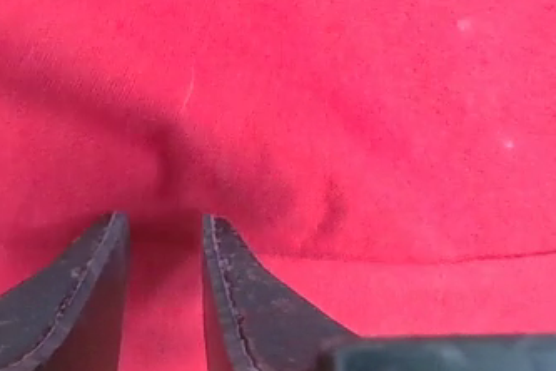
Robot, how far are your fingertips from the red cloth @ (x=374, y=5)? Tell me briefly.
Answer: The red cloth @ (x=374, y=5) is 7.0 centimetres away.
